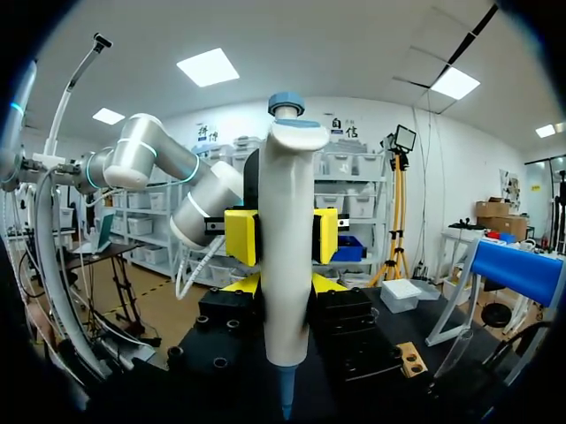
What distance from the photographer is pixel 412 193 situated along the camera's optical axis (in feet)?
6.977

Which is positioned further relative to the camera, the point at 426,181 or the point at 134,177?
the point at 426,181

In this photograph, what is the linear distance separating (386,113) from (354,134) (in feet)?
2.216

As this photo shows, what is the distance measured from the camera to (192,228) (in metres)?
0.295

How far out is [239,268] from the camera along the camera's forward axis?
2020 millimetres

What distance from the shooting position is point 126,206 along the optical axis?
225.9 cm

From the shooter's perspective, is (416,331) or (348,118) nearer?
(416,331)

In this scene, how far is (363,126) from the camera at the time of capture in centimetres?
222.0

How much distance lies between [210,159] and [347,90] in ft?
6.483

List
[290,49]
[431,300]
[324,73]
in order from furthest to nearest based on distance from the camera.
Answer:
[324,73]
[290,49]
[431,300]

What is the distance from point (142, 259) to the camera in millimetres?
2246

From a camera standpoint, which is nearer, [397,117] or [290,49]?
[290,49]

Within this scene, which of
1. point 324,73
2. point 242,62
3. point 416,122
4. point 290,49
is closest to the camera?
point 290,49

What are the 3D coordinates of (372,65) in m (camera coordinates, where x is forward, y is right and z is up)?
(1.467, 0.956, 1.566)

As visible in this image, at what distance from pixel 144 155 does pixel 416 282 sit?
100.2cm

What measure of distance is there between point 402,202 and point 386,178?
0.376 m

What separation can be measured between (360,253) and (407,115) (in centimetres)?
217.7

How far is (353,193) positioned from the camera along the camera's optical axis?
5.516 ft

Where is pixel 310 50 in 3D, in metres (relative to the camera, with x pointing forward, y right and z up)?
(1.388, 0.245, 1.578)

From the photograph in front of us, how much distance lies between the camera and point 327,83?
1975 mm

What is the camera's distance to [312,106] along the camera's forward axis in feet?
7.591

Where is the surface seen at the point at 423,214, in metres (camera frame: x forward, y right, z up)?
(2.072, 1.880, -0.105)

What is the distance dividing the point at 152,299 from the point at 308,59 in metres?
3.148
